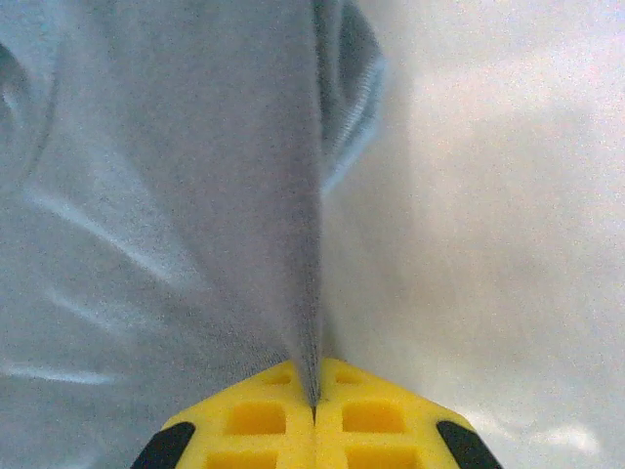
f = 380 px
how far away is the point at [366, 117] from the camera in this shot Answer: about 99 millimetres
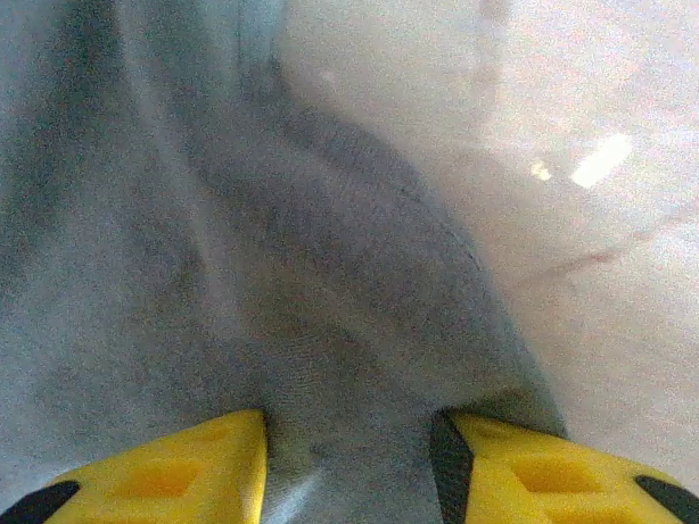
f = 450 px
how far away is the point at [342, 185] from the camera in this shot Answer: about 70 millimetres
